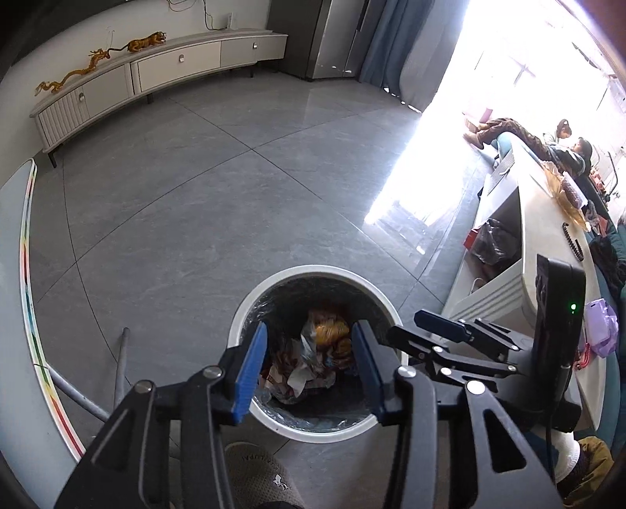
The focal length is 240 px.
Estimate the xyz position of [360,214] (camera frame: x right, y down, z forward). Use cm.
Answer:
(17.4, -16.6, 79.3)

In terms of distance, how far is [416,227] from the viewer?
0.824 m

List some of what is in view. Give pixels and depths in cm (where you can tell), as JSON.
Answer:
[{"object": "white round trash bin", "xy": [250, 298], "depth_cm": 30.6}, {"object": "TV cabinet", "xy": [157, 71]}, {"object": "white coffee table", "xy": [548, 243]}]

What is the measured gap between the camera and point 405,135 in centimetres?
124.1

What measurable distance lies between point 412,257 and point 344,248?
240 mm

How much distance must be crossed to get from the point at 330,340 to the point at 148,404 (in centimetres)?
34.4

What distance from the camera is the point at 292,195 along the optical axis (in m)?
0.775

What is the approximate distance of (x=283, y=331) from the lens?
0.419m

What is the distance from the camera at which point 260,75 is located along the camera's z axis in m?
1.408

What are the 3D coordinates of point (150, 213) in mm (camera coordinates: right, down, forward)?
(-510, -160, 637)

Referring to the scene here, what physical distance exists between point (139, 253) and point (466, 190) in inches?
59.54

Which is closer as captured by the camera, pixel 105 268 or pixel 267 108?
pixel 105 268

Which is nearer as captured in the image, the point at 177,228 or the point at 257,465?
the point at 257,465

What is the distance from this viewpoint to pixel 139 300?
50.5 centimetres

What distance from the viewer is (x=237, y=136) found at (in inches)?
35.84

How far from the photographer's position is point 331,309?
40.7 cm

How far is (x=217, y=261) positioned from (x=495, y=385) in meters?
0.626

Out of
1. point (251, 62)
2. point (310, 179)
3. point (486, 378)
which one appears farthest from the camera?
point (251, 62)
